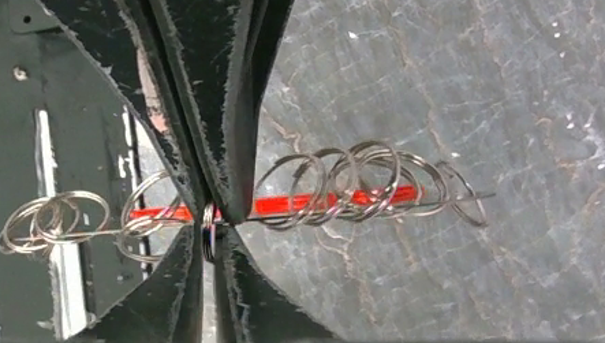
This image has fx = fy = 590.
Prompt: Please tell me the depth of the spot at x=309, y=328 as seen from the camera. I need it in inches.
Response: 3 in.

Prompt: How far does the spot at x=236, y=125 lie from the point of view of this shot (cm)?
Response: 12 cm.

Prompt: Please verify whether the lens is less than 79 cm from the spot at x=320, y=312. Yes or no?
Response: Yes.

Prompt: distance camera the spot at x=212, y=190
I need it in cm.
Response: 14 cm.

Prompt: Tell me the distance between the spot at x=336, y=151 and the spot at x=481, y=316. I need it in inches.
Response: 5 in.

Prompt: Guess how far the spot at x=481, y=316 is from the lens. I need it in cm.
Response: 40 cm.

